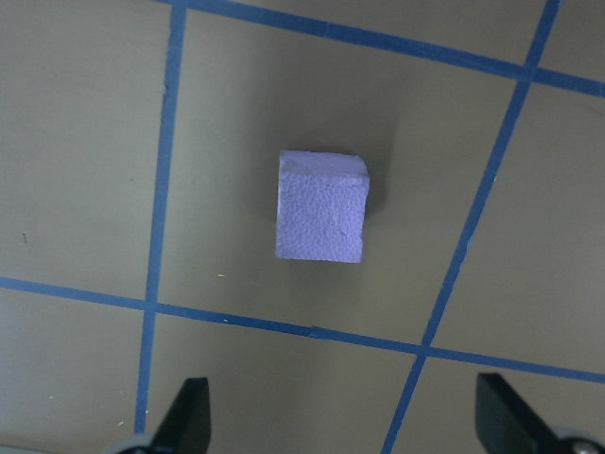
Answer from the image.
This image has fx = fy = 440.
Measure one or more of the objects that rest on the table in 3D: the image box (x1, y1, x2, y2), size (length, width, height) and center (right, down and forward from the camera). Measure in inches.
purple foam block: [276, 150, 370, 263]; [2.4, 2.1, 2.5]; [0.5, -0.7, 11.9] in

